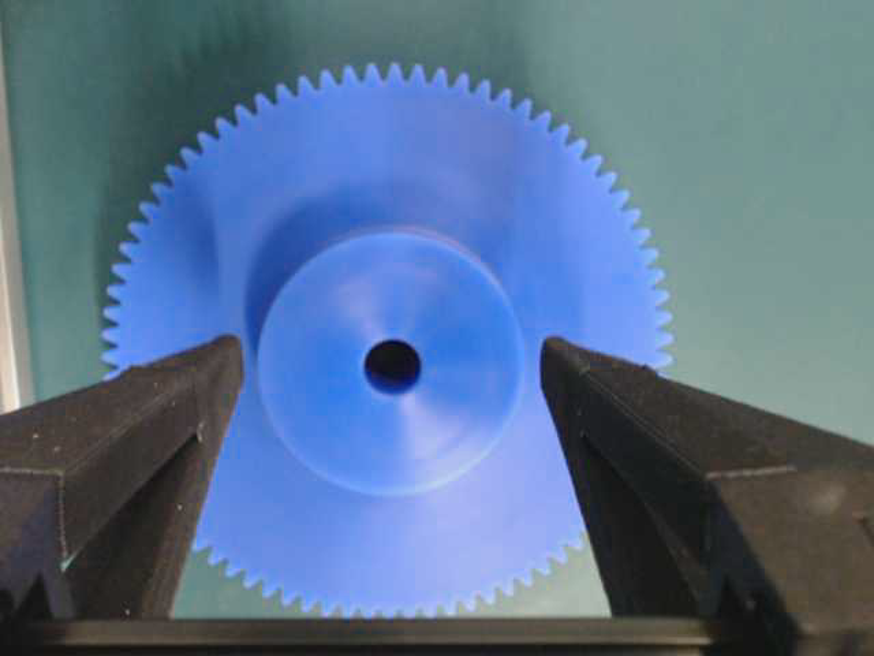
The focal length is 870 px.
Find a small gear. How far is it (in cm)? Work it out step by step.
Pixel: (389, 342)
Edges: (277, 89), (514, 582)
Apparent span = sqrt((514 - 277)^2 + (582 - 89)^2) = 547 px
True span ≈ 11.7 cm
Distance from the camera = focal length * true span / apparent span = 870 * 11.7 / 547 = 18.6 cm
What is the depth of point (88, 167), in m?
0.183
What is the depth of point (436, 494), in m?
0.188
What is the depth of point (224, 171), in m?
0.176
